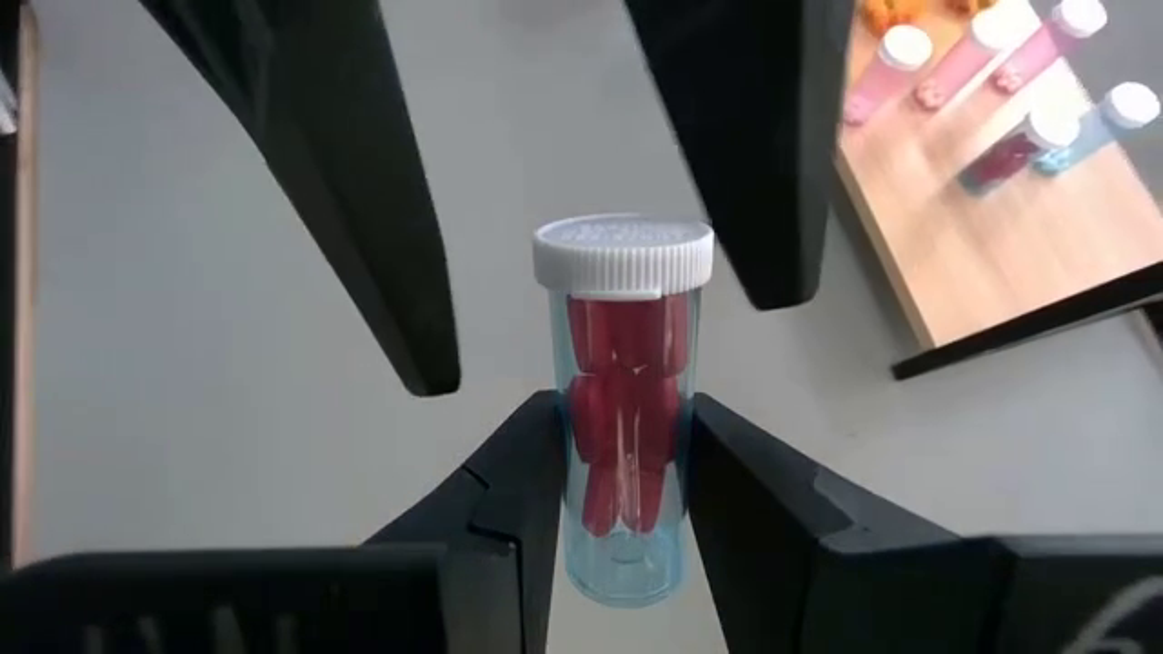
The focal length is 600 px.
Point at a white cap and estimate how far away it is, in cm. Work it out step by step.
Location: (627, 257)
Edges: (535, 257), (713, 257)
Apparent size = 713 - 535 = 178 px
Physical size ≈ 2.5 cm
Depth = focal length * physical size / apparent size = 600 * 2.5 / 178 = 8.4 cm
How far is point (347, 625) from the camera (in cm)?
3.6
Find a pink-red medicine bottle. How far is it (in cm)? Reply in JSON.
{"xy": [1056, 35], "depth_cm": 36.0}
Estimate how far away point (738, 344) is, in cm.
38.3
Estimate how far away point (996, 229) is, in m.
0.373
